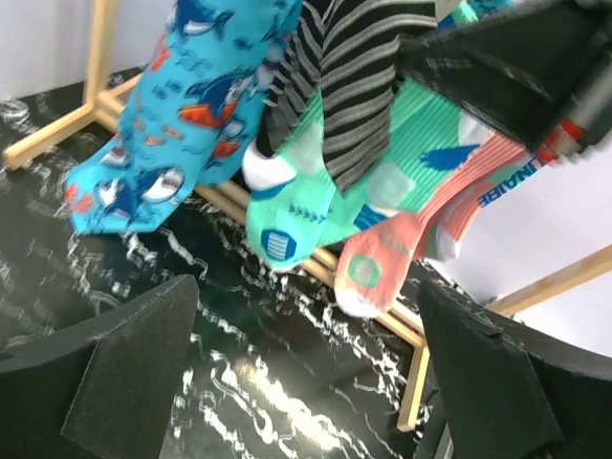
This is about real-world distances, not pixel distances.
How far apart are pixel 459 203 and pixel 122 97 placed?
471 millimetres

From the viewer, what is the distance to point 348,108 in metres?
0.218

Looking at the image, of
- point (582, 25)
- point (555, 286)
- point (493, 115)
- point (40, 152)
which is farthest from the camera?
point (40, 152)

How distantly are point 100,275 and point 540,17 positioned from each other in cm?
46.7

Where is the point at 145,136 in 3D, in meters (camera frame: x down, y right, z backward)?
(-0.097, -0.169, -0.432)

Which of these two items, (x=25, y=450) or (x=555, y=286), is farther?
(x=555, y=286)

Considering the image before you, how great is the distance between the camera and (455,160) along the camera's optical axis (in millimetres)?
363

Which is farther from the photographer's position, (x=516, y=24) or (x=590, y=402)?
(x=516, y=24)

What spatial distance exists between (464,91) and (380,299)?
1.227ft

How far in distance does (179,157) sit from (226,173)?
0.362ft

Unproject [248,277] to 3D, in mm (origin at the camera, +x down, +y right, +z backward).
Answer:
(65, -78, -560)

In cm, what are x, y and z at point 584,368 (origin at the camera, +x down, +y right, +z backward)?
(2.4, 4.9, -7.0)

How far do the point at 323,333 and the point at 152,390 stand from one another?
0.475 m

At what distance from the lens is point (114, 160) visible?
1.727 ft

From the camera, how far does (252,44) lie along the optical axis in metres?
0.368

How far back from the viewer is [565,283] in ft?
1.467

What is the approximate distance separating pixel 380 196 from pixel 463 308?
0.323 m

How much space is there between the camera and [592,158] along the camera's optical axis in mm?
605

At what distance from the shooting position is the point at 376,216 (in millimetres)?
468

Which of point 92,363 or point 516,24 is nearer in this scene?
point 92,363

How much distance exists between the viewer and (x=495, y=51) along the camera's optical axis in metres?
0.189

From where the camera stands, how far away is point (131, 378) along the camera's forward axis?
95 millimetres

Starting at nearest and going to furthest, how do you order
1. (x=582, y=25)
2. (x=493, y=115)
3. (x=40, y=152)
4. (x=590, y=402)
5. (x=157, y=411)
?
(x=590, y=402) → (x=157, y=411) → (x=582, y=25) → (x=493, y=115) → (x=40, y=152)
